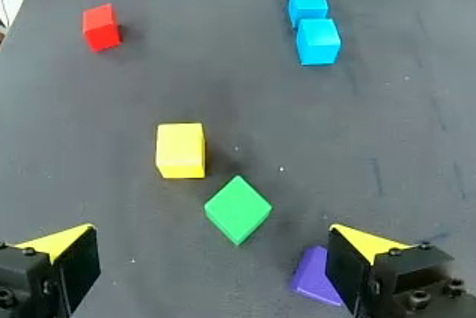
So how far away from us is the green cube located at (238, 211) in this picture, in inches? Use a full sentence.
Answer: The camera sees the green cube located at (238, 211) at a depth of 7.3 in.
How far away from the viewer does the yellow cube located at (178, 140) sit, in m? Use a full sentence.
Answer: Relative to the camera, the yellow cube located at (178, 140) sits at a depth of 0.210 m.
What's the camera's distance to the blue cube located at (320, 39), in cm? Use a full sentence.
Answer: The blue cube located at (320, 39) lies at roughly 25.1 cm from the camera.
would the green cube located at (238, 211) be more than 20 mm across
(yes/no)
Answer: yes
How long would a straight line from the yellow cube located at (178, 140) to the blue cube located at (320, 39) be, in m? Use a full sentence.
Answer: Between the yellow cube located at (178, 140) and the blue cube located at (320, 39), the distance is 0.142 m.
